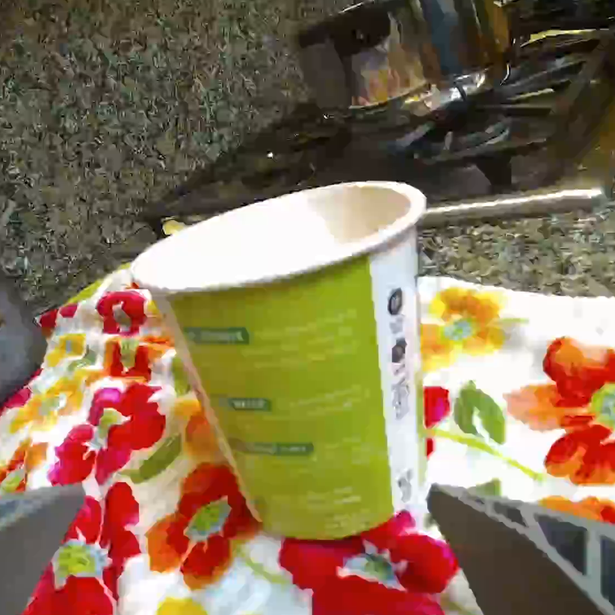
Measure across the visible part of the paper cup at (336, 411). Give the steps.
Physical span ≈ 11.7 cm
Edge pixels: (266, 200), (375, 526)
Span in pixels = √((375 − 266)² + (526 − 200)²) = 344 px
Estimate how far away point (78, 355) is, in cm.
41.5
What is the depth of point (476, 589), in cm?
9.4
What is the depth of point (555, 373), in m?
0.193
